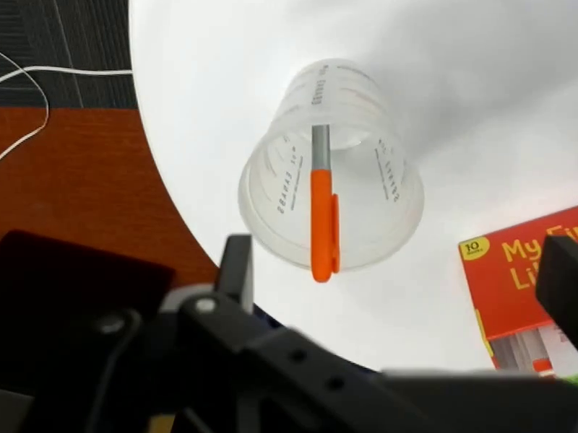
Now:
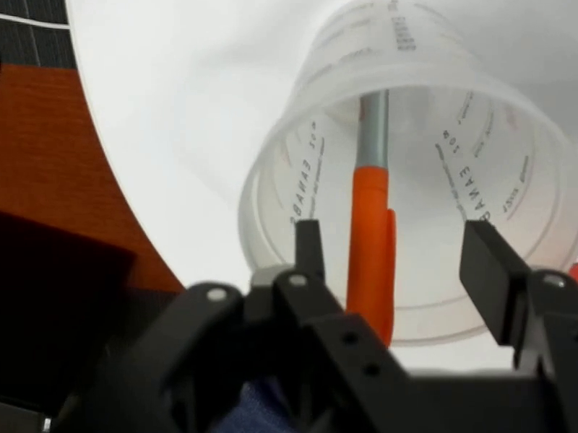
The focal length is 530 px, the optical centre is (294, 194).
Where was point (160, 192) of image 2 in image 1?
[194, 198]
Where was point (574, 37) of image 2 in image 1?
[458, 74]
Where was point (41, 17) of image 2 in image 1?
[83, 66]
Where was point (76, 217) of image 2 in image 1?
[119, 239]
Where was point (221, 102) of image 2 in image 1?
[231, 133]
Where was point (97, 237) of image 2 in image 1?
[138, 256]
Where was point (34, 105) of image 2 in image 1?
[79, 142]
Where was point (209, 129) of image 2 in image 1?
[224, 152]
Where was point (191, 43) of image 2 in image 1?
[208, 97]
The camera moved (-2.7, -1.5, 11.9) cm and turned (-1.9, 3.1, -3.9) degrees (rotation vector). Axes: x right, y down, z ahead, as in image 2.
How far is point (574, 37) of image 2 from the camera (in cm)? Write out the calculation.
Same point in image 1: (458, 74)
Lens distortion: small
Without the rotation = (458, 74) rotated by (1.9, -3.1, 3.9) degrees = (436, 68)
Disparity in x = 436 - 574 = -138 px
Pixels from centre = 436 - 294 = 142 px
Depth = (focal length · move right - pixels from centre · move ahead) / disparity = (530 · (-2.7) - 142 · 11.9) / (-138) = (-1431 - 1689.8) / (-138) = -3120.8 / (-138) = 22.6 cm
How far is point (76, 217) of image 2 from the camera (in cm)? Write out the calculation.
Same point in image 1: (119, 239)
Lens distortion: small
Without the rotation = (119, 239) rotated by (1.9, -3.1, 3.9) degrees = (85, 209)
Disparity in x = 85 - 76 = 9 px, too small to triangulate
Depth ≈ 121.9 cm
